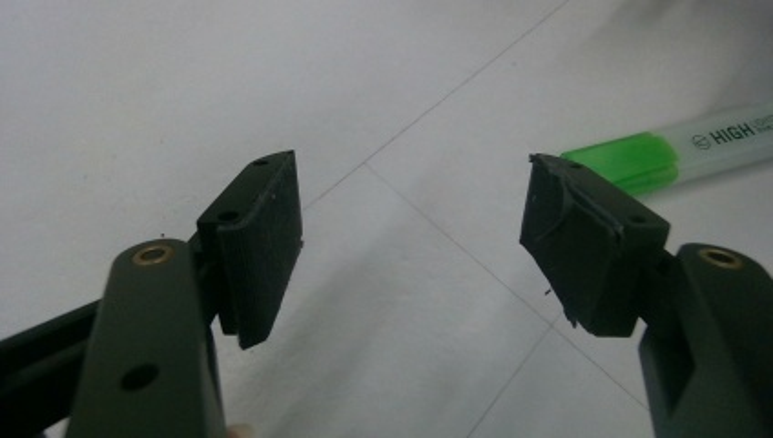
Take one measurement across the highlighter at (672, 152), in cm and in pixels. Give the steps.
Real size ≈ 2.4 cm
Edges: (666, 127), (681, 184)
Size in the image = √((681 - 666)² + (184 - 127)²) = 59 px
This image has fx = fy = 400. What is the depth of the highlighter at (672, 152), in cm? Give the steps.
Depth = focal length × real size / size in the image = 400 × 2.4 / 59 = 16.3 cm
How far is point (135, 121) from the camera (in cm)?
16.3
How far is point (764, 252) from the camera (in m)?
0.154
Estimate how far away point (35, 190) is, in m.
0.146
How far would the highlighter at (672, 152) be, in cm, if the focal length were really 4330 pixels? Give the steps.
Depth = focal length × real size / size in the image = 4330 × 2.4 / 59 = 176.1 cm
